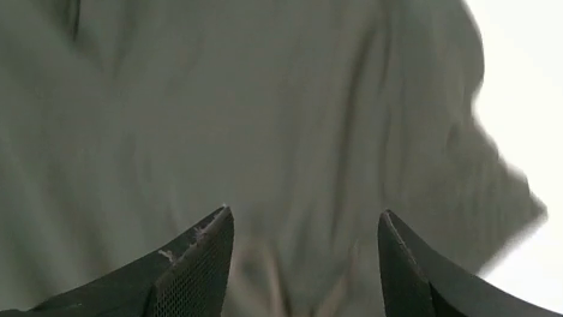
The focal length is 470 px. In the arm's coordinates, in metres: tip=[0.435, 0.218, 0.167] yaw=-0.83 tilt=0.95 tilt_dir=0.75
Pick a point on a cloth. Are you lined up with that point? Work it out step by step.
Cloth: at (241, 42)
Going straight down, the gripper lands at: (317, 213)
Error right in the image ≈ -0.050 m
Error up in the image ≈ 0.112 m
Image right, in the arm's axes = (cos(yaw), sin(yaw)) = (cos(-0.83), sin(-0.83)) = (0.675, -0.738)
Image up, in the arm's axes = (-sin(yaw), cos(yaw)) = (0.738, 0.675)
Move = error right × image right + error up × image up = -0.050 × (0.675, -0.738) + 0.112 × (0.738, 0.675) = (0.049, 0.113) m
Goal = tip + move = (0.435, 0.218) + (0.049, 0.113) = (0.484, 0.331) m
Length of the move = √(0.049² + 0.113²) = 0.123 m
Lined up (within 0.02 m)? 0.123 ≥ 0.02, so no
